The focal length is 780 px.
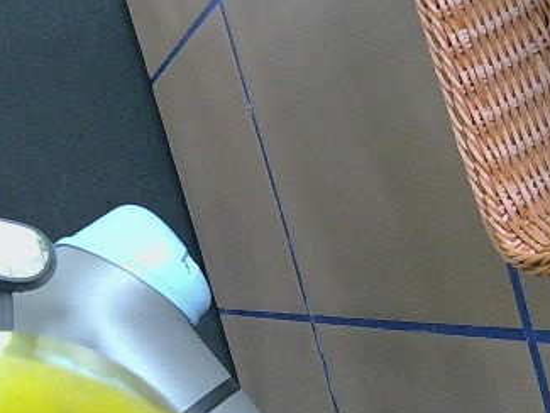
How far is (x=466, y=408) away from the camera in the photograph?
67.3 cm

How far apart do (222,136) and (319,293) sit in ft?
0.921

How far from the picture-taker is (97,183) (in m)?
1.296

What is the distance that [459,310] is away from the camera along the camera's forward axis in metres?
0.646

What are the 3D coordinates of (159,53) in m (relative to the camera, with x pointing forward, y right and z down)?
(1.228, -0.179, -0.236)

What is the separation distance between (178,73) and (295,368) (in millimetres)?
462

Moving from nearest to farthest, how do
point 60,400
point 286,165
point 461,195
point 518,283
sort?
point 60,400 < point 518,283 < point 461,195 < point 286,165

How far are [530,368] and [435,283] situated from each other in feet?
0.384

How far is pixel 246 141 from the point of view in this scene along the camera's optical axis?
983 millimetres

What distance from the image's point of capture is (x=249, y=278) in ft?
3.676

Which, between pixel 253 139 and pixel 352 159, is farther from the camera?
pixel 253 139

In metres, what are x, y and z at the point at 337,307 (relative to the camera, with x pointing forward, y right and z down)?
(0.864, 0.069, 0.112)

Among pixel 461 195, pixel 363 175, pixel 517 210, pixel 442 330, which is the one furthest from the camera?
pixel 363 175

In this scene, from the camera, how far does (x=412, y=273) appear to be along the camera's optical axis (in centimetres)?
70.0

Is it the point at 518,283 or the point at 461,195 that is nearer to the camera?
the point at 518,283

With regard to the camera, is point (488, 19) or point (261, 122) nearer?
point (488, 19)

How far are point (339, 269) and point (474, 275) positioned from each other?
242 mm

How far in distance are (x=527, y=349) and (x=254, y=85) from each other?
0.468 metres

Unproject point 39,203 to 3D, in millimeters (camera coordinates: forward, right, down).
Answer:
(1262, -382, -4)

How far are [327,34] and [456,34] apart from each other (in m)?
0.267

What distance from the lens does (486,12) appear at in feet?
1.559

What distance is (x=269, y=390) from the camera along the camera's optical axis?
3.839ft

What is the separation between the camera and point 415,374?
29.12 inches
